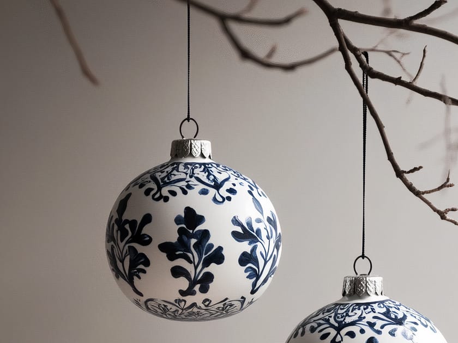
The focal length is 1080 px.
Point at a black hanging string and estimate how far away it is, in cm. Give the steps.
Pixel: (363, 159)
Opposite edges: (365, 53), (367, 275)
Span in the image = sqrt((367 - 365)**2 + (275 - 53)**2) = 222 px
Physical span ~ 10.5 cm
Distance = focal length * physical span / span in the image = 1080 * 10.5 / 222 = 51.1 cm
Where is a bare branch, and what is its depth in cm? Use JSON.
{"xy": [387, 146], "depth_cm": 46.4}
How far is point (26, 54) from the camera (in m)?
0.684
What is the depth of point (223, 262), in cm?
44.5
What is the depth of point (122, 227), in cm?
45.1
